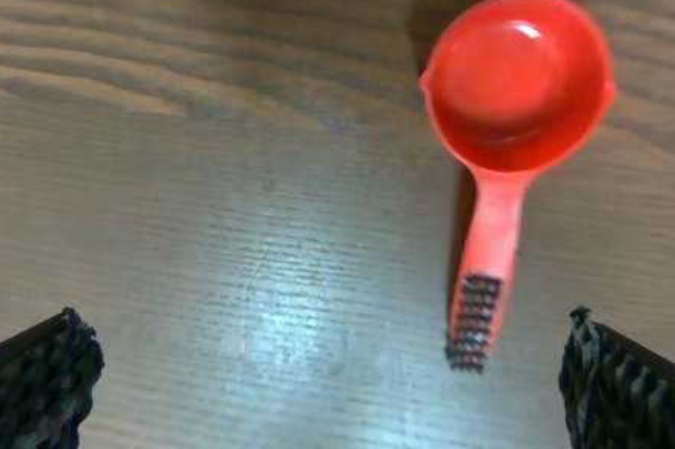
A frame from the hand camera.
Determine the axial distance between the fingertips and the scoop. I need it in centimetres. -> About 12.4 centimeters
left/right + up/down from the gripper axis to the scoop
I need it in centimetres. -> Right by 7.4 centimeters, up by 1.7 centimeters
